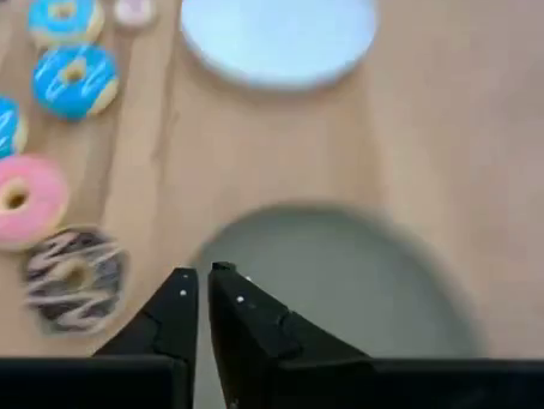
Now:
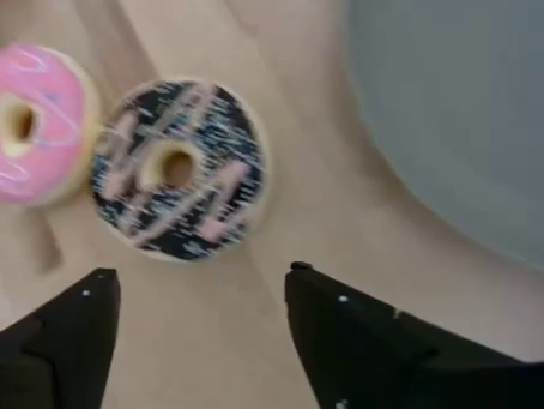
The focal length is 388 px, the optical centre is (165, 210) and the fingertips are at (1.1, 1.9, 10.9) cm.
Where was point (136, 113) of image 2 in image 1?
[75, 236]
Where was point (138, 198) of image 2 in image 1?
[46, 278]
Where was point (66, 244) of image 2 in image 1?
out of view
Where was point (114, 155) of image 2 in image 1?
[50, 249]
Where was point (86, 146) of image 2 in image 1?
[39, 234]
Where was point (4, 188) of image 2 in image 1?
out of view
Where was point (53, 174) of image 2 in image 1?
[11, 236]
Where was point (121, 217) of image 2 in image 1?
[31, 281]
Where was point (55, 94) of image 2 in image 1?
[44, 198]
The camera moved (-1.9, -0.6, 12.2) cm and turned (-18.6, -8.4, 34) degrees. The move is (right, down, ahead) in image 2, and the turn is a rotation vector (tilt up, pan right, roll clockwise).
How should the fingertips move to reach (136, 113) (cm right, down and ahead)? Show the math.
Match in image 1: (75, 236)
Lens distortion: small
Without the rotation = (75, 236) rotated by (18.6, 8.4, -34) degrees = (123, 146)
Disparity in y = 146 - 113 = 33 px
Pixels from centre = 146 - 210 = -64 px
Depth = (focal length * move down - pixels from centre * move ahead) / disparity = (388 * (-0.6) - (-64) * 12.2) / 33 = (-232.8 - (-780.8)) / 33 = 548 / 33 = 16.6 cm
Right of the camera = (x - centre x) * depth / focal length = (136 - 165) * 16.6 / 388 = -1.2 cm
Down from the camera = (y - centre y) * depth / focal length = (113 - 210) * 16.6 / 388 = -4.2 cm
From the fingertips = (right, down, depth) - fingertips = (-1.2, -4.2, 16.6) - (1.1, 1.9, 10.9) = (-2.3, -6.1, 5.7) cm
Would the fingertips close on that exact spot? no
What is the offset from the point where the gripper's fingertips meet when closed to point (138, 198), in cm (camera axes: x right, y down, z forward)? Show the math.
Match in image 1: (46, 278)
Lens distortion: small, but the parallax is too slight for a reliable depth
Depth ≈ 17.1 cm
Right of the camera = (x - centre x) * depth / focal length = (138 - 165) * 17.1 / 388 = -1.2 cm
Down from the camera = (y - centre y) * depth / focal length = (198 - 210) * 17.1 / 388 = -0.5 cm
From the fingertips = (right, down, depth) - fingertips = (-1.2, -0.5, 17.1) - (1.1, 1.9, 10.9) = (-2.3, -2.4, 6.2) cm
Would the fingertips close on that exact spot? no
